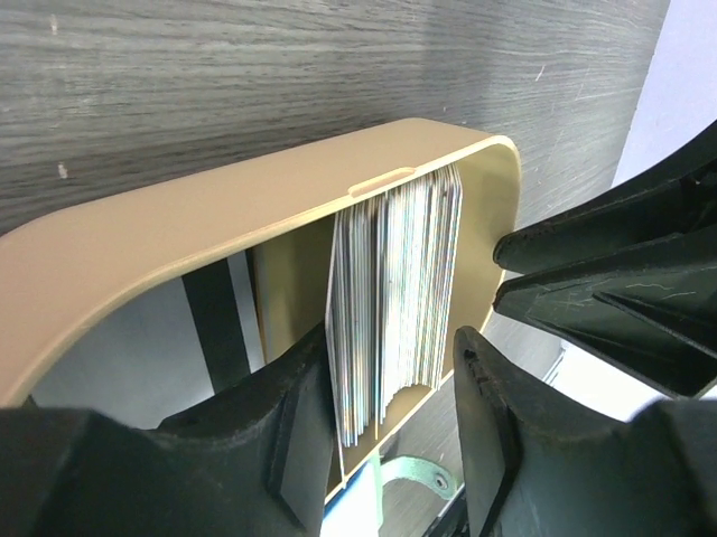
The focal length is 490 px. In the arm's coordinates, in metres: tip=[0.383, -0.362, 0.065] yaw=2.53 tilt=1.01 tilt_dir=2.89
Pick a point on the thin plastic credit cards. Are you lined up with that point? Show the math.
Thin plastic credit cards: at (399, 291)
Where the gripper would land if lowered vertically: (375, 320)
Offset right in the image ≈ 0.012 m
Offset up in the image ≈ 0.005 m
Image right, in the arm's axes = (cos(yaw), sin(yaw)) = (cos(2.53), sin(2.53)) = (-0.819, 0.574)
Image up, in the arm's axes = (-sin(yaw), cos(yaw)) = (-0.574, -0.819)
Move = offset right × image right + offset up × image up = 0.012 × (-0.819, 0.574) + 0.005 × (-0.574, -0.819) = (-0.013, 0.003) m
Goal = tip + move = (0.383, -0.362) + (-0.013, 0.003) = (0.370, -0.359) m
Length of the move = √((-0.013)² + 0.003²) = 0.013 m
Lined up (within 0.02 m)? 0.013 < 0.02, so yes
